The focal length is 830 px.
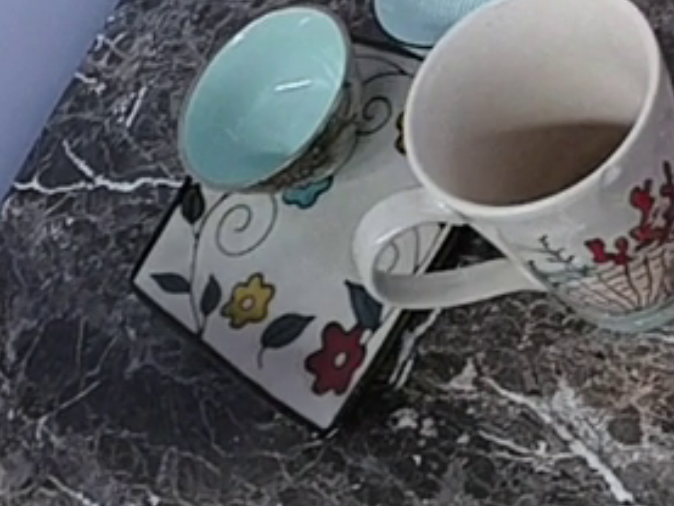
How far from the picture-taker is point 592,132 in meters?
0.326

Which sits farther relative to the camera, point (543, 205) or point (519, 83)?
point (519, 83)

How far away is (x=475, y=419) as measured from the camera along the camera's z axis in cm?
38.1

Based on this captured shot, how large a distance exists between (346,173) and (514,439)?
0.189m

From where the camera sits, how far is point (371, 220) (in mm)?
302

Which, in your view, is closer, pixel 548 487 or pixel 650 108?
pixel 650 108

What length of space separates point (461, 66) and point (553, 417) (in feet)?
0.531

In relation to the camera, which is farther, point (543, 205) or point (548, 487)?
point (548, 487)

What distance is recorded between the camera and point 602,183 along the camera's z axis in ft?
0.794

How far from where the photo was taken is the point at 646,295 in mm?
313

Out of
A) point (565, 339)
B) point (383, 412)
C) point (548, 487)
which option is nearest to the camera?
point (548, 487)

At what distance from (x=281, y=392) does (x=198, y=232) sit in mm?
144

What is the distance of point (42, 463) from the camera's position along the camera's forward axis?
0.542 m

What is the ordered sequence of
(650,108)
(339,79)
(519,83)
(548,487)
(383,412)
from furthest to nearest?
(339,79) > (383,412) > (548,487) > (519,83) > (650,108)

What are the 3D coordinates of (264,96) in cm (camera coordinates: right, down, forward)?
(-4.4, -9.5, 49.6)

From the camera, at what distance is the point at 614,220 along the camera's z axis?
26.0cm

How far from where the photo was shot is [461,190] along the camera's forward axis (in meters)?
0.289

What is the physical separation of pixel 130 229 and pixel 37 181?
0.169 m

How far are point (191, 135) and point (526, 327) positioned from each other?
224 millimetres

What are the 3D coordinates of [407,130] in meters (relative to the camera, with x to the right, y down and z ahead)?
(0.025, -0.043, 0.288)

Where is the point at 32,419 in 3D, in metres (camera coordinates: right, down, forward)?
(-0.219, 0.122, 0.569)

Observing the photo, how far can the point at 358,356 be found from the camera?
41.6cm

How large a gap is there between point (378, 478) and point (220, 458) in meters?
0.105
